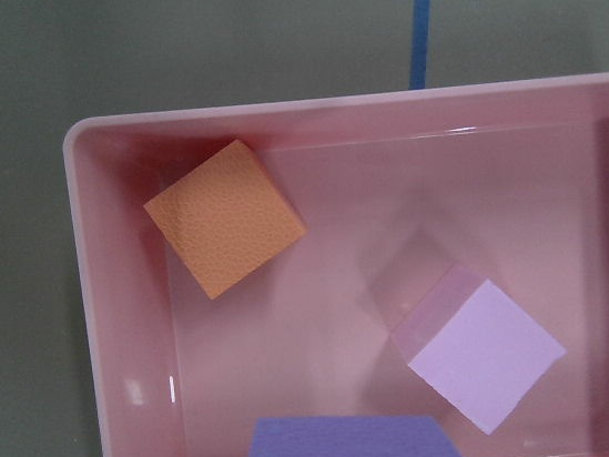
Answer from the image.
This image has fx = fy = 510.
From the camera, how far is the point at (433, 95)? In centimetres, please.
about 23.2cm
From the camera, how far is the point at (537, 281)? In centimetres, please.
about 33.2cm
From the camera, how far is the point at (23, 12)? In centimetres, please.
about 33.1cm
